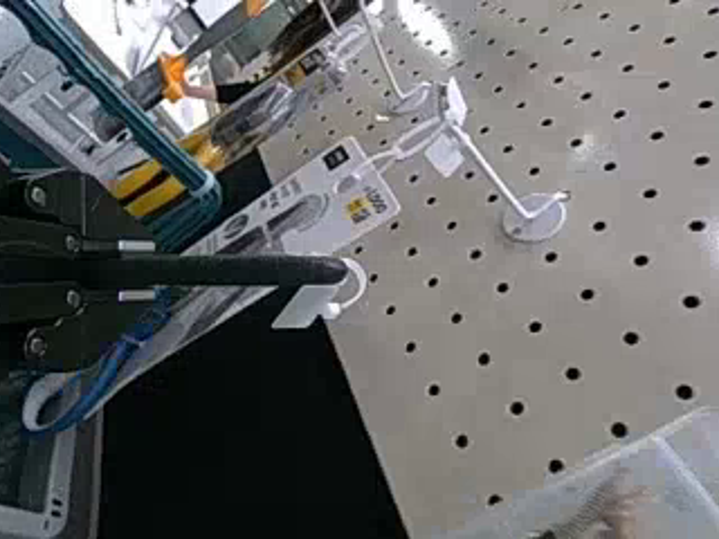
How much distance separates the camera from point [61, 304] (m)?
From where the picture was taken, point [61, 304] is about 0.116 m away.
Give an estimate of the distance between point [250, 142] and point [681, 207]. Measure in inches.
The 3D distance between point [250, 142] and point [681, 207] comes to 10.4 in.
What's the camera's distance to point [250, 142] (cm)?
The camera is separated from point [250, 142] by 34.6 cm.
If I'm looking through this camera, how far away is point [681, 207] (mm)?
Point [681, 207] appears at a camera distance of 240 mm.
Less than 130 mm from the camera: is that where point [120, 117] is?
no
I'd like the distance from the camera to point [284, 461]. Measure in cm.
The distance from the camera to point [284, 461] is 34.8 cm.
